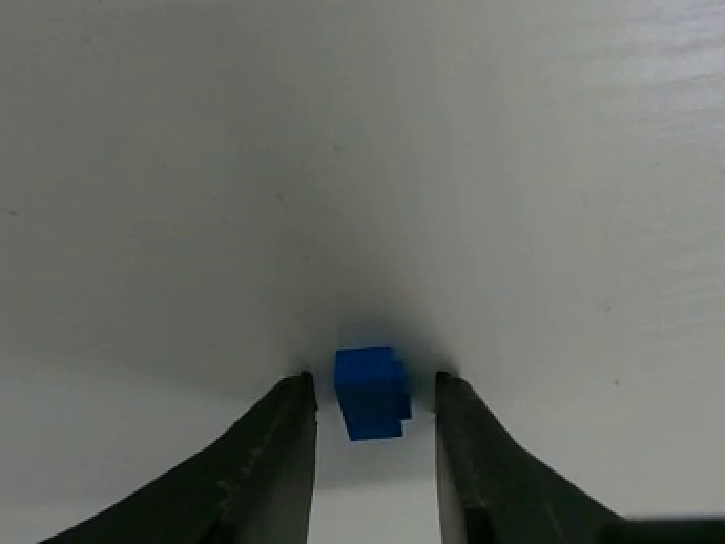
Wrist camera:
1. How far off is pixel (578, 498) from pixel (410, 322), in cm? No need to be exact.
5 centimeters
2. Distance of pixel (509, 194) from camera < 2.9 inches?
No
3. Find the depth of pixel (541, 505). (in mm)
84 millimeters
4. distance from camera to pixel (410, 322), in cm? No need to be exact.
14 centimeters
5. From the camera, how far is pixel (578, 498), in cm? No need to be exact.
9 centimeters
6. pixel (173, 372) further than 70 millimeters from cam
Yes
